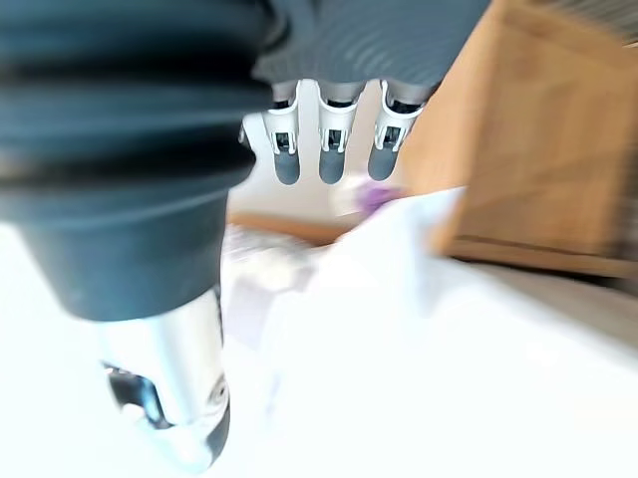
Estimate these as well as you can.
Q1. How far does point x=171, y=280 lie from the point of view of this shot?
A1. 7 cm

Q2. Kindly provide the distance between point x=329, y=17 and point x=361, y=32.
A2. 1 cm

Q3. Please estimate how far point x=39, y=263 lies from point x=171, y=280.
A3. 3 cm

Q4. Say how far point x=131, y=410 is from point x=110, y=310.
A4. 4 cm

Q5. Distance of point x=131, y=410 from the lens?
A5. 9 cm

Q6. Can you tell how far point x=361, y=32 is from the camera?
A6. 6 cm

